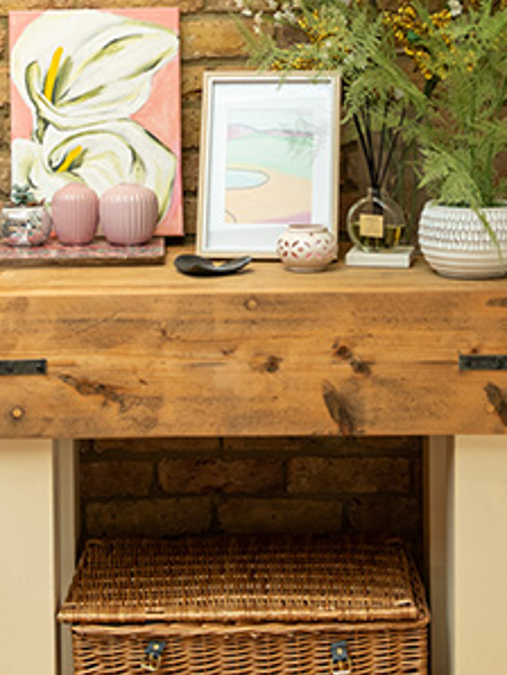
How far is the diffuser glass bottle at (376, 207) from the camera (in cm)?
224.2
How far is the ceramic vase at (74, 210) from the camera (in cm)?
233.0
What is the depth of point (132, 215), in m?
2.32
